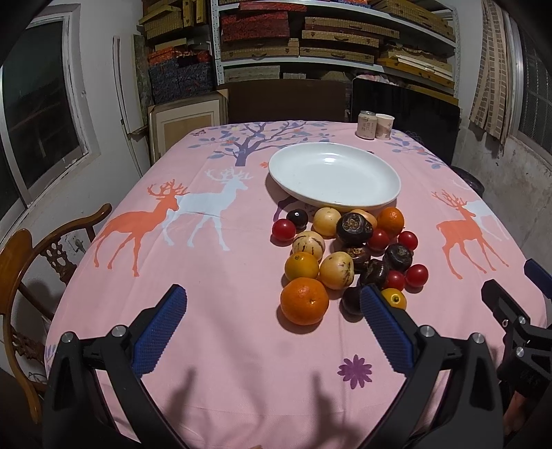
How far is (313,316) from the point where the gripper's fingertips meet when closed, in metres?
0.078

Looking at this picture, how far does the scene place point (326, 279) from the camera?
0.216 m

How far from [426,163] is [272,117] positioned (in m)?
1.153

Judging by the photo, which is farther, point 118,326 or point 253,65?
point 253,65

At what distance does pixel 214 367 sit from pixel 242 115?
1.523 metres

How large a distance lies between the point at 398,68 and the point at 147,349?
69.42 inches

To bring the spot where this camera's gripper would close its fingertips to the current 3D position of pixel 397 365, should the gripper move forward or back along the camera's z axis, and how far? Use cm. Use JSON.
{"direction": "back", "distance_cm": 7.2}

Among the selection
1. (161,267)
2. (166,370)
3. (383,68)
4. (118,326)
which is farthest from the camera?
(383,68)

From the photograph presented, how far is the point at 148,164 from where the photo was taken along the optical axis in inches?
59.47

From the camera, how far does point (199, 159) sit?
1.654 ft

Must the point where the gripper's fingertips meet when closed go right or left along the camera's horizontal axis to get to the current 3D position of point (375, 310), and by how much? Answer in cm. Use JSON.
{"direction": "right", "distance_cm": 5.0}

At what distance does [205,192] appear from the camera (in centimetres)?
38.5

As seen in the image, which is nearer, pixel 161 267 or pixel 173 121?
pixel 161 267

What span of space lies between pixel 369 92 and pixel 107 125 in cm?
177.7

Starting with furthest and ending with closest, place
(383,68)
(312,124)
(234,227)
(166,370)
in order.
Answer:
(383,68)
(312,124)
(234,227)
(166,370)

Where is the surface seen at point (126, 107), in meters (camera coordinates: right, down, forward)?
(-1.070, -0.880, 1.091)

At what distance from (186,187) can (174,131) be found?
1.286 meters

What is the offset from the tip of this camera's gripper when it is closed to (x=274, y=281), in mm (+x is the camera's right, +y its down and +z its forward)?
(2, 28, 112)

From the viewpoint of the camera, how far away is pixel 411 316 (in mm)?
191

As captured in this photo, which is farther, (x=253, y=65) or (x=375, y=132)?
(x=253, y=65)

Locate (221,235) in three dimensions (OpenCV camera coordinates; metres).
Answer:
(-0.075, 0.011, 0.300)

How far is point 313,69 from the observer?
120.0 cm

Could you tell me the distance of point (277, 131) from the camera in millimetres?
665

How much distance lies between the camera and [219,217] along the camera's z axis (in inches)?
13.02

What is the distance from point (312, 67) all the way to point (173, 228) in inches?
59.62

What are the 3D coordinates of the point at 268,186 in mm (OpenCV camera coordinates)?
(-9, -77, 396)

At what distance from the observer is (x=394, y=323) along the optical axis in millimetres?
71
